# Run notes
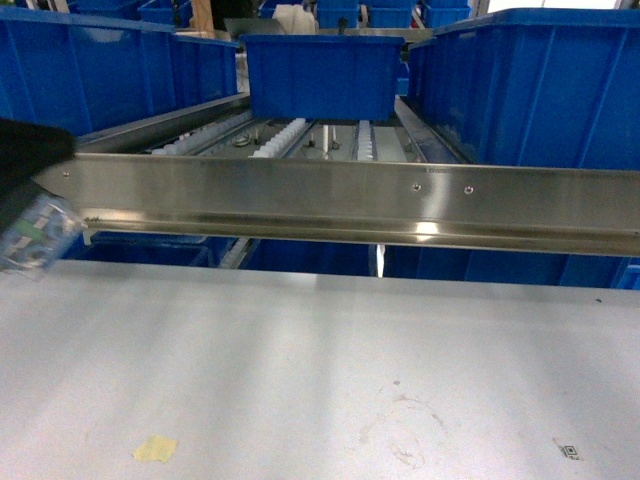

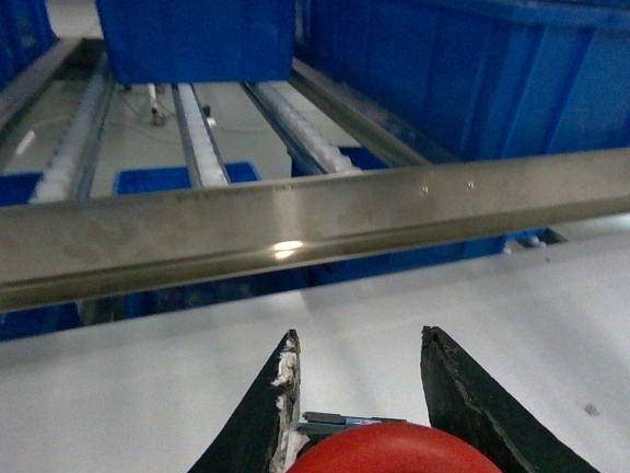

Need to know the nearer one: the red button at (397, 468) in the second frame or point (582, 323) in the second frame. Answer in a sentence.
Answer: It's the red button at (397, 468) in the second frame.
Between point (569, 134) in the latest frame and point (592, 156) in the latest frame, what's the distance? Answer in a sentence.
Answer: My estimate is 3.6 cm.
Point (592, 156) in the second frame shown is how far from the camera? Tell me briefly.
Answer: Close to 50.1 cm.
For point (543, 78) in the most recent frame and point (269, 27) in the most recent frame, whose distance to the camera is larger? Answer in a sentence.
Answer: Point (269, 27) in the most recent frame, it's more distant.
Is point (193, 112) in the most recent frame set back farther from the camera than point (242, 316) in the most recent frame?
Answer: yes
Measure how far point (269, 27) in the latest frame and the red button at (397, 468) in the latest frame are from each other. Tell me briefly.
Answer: About 83.9 cm, straight-line.
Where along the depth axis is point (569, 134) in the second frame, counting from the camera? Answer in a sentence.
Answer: It's 51.2 cm away.
